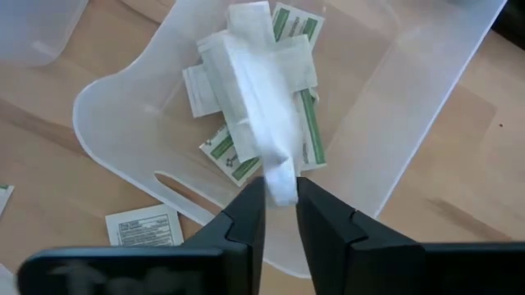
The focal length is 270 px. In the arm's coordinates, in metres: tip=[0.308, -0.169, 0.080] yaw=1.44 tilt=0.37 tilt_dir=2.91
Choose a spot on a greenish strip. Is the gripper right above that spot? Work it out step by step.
Greenish strip: pixel (305, 93)
Where the gripper would land: (270, 171)
Offset right in the picture ≈ 0.022 m
Offset up in the picture ≈ 0.054 m
Picture right, in the arm's axes = (cos(yaw), sin(yaw)) = (cos(1.44), sin(1.44)) = (0.130, 0.991)
Picture up, in the arm's axes = (-sin(yaw), cos(yaw)) = (-0.991, 0.130)
Move = offset right × picture right + offset up × picture up = 0.022 × (0.130, 0.991) + 0.054 × (-0.991, 0.130) = (-0.051, 0.029) m
Goal = tip + move = (0.308, -0.169) + (-0.051, 0.029) = (0.257, -0.140) m
Length of the move = √((-0.051)² + 0.029²) = 0.059 m
Lined up (within 0.02 m)? 0.059 ≥ 0.02, so no
